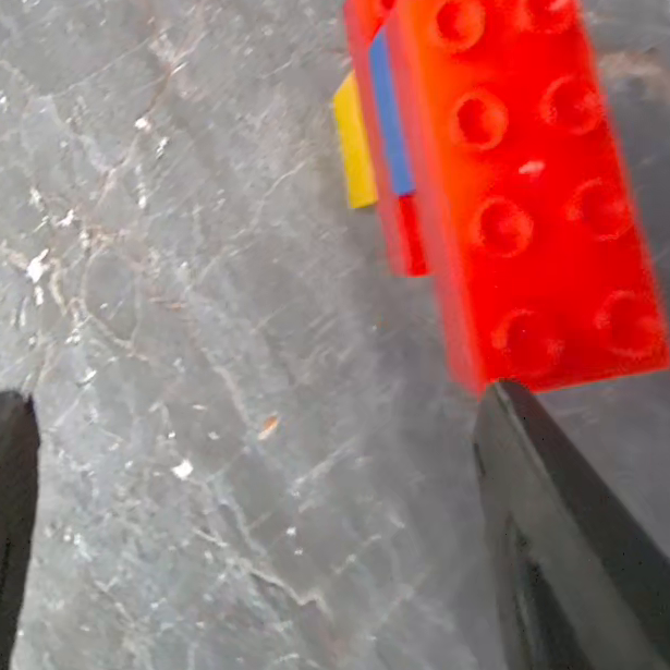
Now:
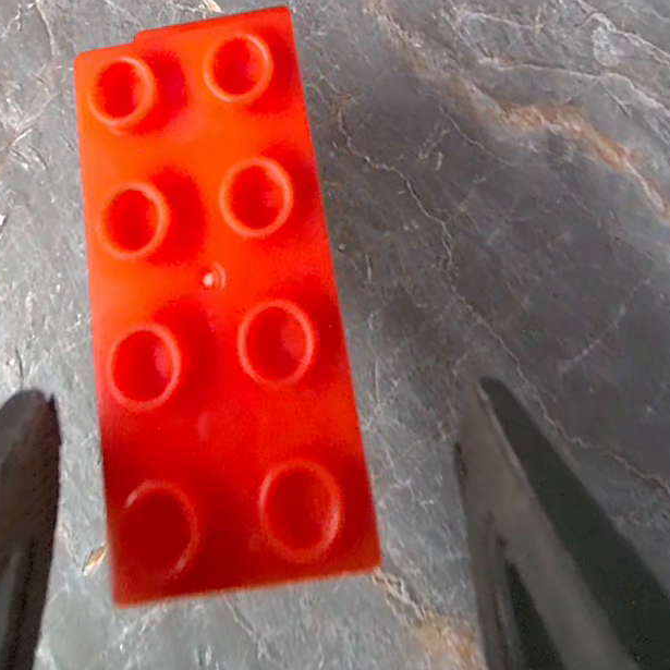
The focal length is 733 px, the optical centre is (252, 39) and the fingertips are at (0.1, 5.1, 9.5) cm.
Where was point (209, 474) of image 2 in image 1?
[558, 304]
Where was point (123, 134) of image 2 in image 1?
[462, 56]
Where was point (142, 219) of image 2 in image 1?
[484, 120]
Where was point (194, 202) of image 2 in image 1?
[524, 108]
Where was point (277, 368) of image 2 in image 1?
[604, 228]
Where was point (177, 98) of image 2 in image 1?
[501, 29]
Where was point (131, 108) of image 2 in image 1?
[465, 36]
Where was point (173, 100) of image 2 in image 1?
[499, 31]
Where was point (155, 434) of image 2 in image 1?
[513, 275]
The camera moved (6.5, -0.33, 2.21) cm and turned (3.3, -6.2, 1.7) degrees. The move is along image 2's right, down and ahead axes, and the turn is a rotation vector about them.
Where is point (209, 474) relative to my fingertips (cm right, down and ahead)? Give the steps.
Same point in image 1: (558, 304)
Lens distortion: small
Without the rotation = (558, 304) rotated by (-3.3, 6.2, -1.7) degrees = (674, 358)
Parallax in x = 674 - 209 = 465 px
Pixels from centre = 674 - 252 = 422 px
Depth = (focal length * move right - pixels from centre * move ahead) / parallax = (733 * 6.5 - 422 * 2.21) / 465 = (4764.5 - 932.62) / 465 = 3831.88 / 465 = 8.2 cm
Right of the camera: about -0.5 cm
Down from the camera: about 4.6 cm
From the fingertips = (right, down, depth) - fingertips = (-0.5, 4.6, 8.2) - (0.1, 5.1, 9.5) = (-0.6, -0.5, -1.3) cm
Between the fingers? maybe
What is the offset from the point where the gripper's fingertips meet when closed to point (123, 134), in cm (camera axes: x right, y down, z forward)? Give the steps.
Same point in image 1: (462, 56)
Lens distortion: small
Without the rotation = (462, 56) rotated by (-3.3, 6.2, -1.7) degrees = (553, 92)
Parallax in x = 553 - 123 = 430 px
Pixels from centre = 553 - 252 = 301 px
Depth = (focal length * move right - pixels from centre * move ahead) / parallax = (733 * 6.5 - 301 * 2.21) / 430 = (4764.5 - 665.21) / 430 = 4099.29 / 430 = 9.5 cm
Right of the camera = (x - centre x) * depth / focal length = (123 - 252) * 9.5 / 733 = -1.7 cm
Down from the camera = (y - centre y) * depth / focal length = (134 - 39) * 9.5 / 733 = 1.2 cm
From the fingertips = (right, down, depth) - fingertips = (-1.7, 1.2, 9.5) - (0.1, 5.1, 9.5) = (-1.8, -3.9, 0.0) cm
Between the fingers? no
